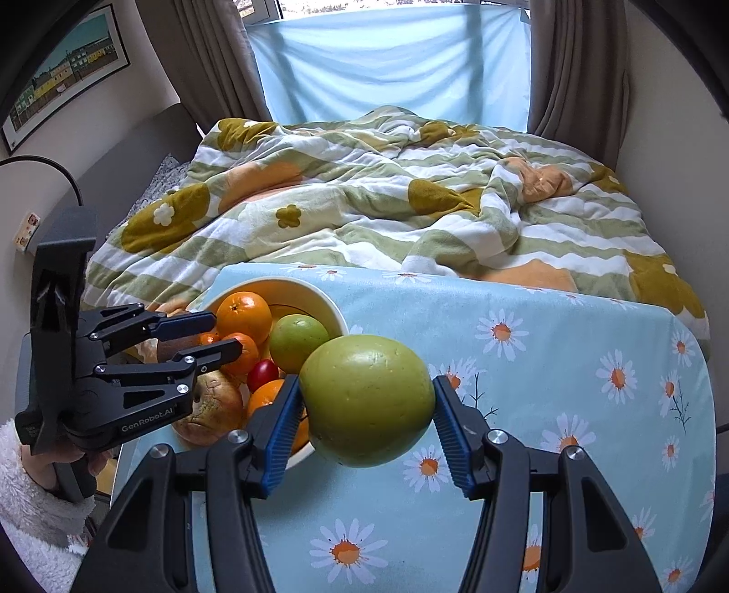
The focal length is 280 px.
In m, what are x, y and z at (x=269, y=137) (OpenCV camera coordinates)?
(-0.306, -0.560, 0.733)

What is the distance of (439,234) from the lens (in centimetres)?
46.6

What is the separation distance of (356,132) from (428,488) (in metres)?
0.97

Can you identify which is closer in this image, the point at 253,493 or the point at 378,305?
the point at 253,493

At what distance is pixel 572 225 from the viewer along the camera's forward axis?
21.45 inches

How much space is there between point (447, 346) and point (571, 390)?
0.13 m

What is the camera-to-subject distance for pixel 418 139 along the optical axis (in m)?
0.83

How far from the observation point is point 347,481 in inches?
7.71

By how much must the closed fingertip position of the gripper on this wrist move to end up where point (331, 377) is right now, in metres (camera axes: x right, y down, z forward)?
(-0.013, -0.014, -0.034)

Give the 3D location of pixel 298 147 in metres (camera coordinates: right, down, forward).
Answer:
(-0.191, -0.472, 0.690)

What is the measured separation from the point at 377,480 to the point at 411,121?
3.651ft

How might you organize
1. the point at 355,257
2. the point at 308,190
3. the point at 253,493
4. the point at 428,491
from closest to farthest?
the point at 253,493, the point at 428,491, the point at 355,257, the point at 308,190

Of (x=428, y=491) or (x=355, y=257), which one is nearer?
(x=428, y=491)

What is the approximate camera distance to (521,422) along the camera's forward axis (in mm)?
197

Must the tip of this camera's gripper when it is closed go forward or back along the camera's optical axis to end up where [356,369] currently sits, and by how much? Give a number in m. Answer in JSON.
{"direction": "back", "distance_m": 0.036}

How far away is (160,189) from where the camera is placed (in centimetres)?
86.3

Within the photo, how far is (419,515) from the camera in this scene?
17.2cm

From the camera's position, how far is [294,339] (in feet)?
0.71

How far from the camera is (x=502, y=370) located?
0.738 feet

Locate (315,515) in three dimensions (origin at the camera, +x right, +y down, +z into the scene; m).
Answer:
(-0.040, 0.166, 0.182)

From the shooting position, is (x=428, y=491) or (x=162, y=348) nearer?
(x=428, y=491)

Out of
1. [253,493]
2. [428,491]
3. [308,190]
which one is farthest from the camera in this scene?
[308,190]

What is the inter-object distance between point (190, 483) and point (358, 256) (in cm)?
49.6

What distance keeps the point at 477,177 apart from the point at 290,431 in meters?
0.78

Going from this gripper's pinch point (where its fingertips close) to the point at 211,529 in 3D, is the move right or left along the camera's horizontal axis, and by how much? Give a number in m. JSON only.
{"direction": "left", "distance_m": 0.035}

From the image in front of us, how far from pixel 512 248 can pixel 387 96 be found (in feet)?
3.44

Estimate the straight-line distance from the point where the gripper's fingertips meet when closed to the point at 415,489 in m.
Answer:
0.12
